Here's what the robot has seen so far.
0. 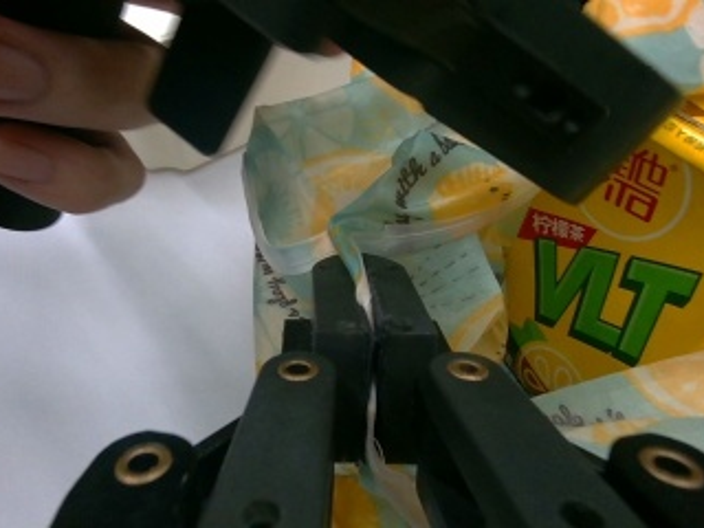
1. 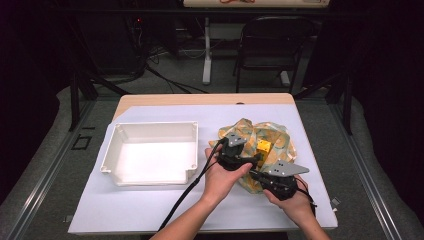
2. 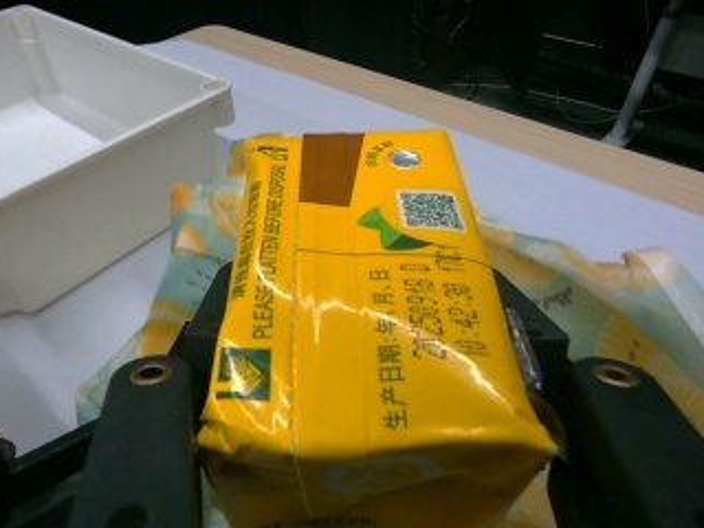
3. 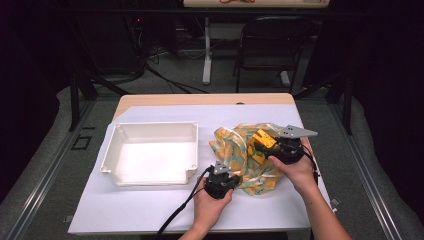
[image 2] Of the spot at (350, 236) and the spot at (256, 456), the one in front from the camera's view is the spot at (256, 456).
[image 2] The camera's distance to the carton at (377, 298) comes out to 8 cm.
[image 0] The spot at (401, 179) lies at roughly 13 cm from the camera.
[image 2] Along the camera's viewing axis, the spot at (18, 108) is 44 cm out.
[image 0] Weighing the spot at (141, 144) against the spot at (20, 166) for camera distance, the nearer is the spot at (20, 166).
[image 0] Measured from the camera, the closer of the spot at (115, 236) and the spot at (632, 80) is the spot at (632, 80).
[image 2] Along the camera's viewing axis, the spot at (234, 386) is 7 cm out.
